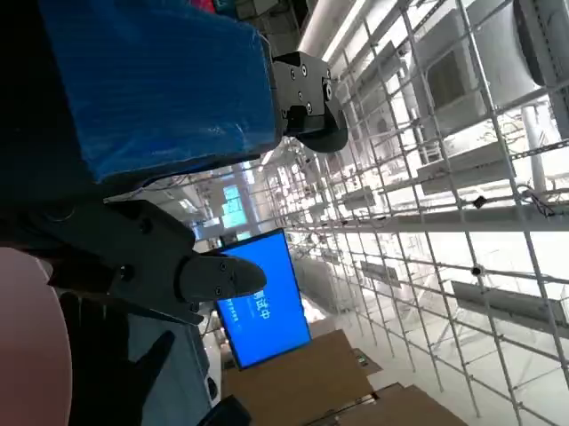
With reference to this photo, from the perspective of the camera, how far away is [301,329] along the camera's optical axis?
178.2 centimetres

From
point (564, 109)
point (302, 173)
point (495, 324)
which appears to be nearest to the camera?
point (564, 109)

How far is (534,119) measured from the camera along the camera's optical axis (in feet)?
7.53

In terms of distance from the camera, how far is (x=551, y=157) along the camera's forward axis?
2246mm

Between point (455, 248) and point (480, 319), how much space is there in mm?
675

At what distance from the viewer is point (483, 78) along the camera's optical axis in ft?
8.09

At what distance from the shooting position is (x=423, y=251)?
12.327ft

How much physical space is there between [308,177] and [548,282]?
3.62 meters

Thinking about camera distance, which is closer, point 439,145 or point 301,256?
point 439,145

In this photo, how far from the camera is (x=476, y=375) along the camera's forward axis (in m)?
3.21

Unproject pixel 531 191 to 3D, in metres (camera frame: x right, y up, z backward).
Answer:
(1.658, 0.162, -2.309)

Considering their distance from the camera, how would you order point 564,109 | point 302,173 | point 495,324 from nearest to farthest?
1. point 564,109
2. point 495,324
3. point 302,173

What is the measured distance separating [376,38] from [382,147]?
1.13 m

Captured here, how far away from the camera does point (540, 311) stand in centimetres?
252.3

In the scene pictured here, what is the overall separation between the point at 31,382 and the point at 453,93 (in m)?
3.15

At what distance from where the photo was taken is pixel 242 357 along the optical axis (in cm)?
167.8

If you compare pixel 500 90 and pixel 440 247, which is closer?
pixel 500 90

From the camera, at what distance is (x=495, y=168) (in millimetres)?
2577

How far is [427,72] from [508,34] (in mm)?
739

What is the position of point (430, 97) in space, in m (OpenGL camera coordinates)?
(1.276, 1.025, -2.999)

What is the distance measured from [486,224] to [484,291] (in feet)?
2.37

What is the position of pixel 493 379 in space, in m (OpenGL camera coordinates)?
(1.859, -1.451, -3.046)

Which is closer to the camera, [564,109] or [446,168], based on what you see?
[564,109]
